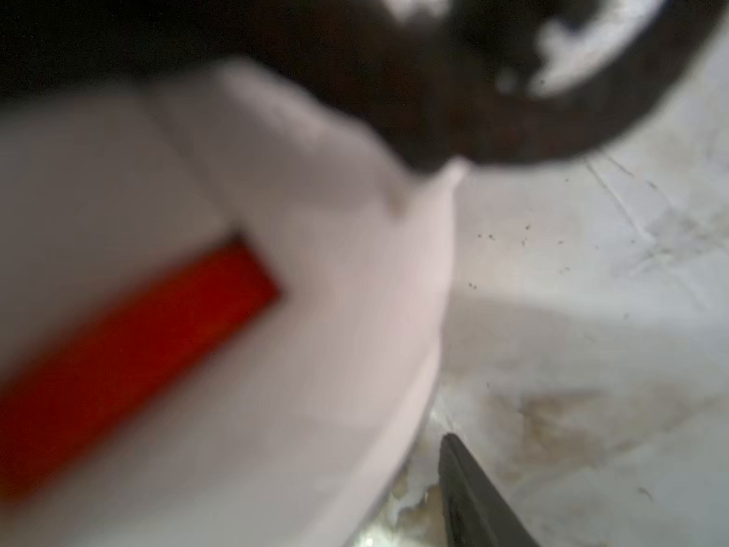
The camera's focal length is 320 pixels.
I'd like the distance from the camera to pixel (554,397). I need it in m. About 0.105 metres.
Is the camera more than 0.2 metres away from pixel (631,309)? No.
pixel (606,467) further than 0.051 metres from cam Yes.
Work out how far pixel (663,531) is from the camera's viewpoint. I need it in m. About 0.093 metres.
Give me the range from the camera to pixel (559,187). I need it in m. About 0.112 metres.
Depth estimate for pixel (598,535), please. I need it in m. About 0.098 metres.
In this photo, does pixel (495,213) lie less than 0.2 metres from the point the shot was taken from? Yes.
